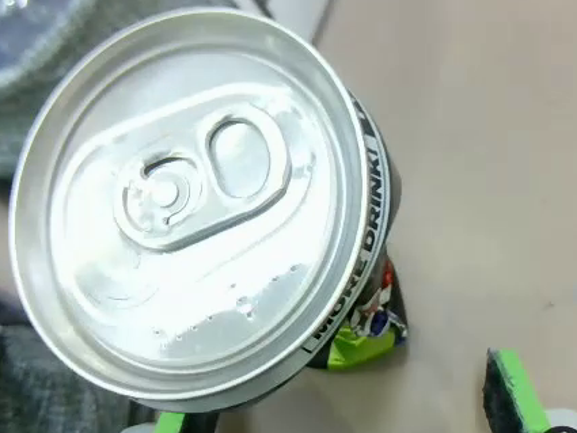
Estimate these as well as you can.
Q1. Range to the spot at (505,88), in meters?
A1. 0.197 m.

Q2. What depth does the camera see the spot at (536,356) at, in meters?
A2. 0.157 m.

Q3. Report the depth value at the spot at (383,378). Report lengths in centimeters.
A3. 16.6 cm.

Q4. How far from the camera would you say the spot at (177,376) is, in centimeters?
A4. 5.6 cm.

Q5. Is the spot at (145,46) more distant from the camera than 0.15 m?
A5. No.

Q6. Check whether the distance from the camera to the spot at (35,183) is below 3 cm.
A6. No.

